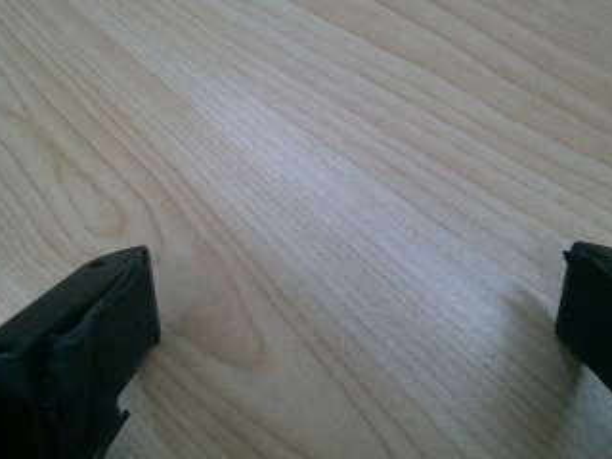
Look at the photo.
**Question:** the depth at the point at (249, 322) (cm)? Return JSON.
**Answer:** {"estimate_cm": 9.8}

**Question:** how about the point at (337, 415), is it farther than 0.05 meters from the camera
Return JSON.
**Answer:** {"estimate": true}

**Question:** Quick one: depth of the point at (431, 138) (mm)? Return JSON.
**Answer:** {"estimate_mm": 120}

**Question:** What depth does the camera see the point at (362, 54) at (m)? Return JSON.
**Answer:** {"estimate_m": 0.136}

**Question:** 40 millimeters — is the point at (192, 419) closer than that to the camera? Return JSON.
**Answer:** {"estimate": false}

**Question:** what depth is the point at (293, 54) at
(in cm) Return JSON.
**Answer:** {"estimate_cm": 13.7}

